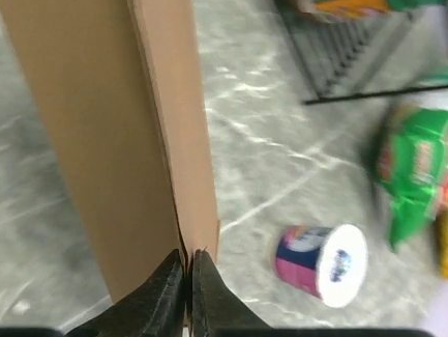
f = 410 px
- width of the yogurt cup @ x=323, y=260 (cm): 8.5
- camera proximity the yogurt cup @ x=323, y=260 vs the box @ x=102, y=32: box
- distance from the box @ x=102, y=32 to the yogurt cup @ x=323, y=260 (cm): 26.0
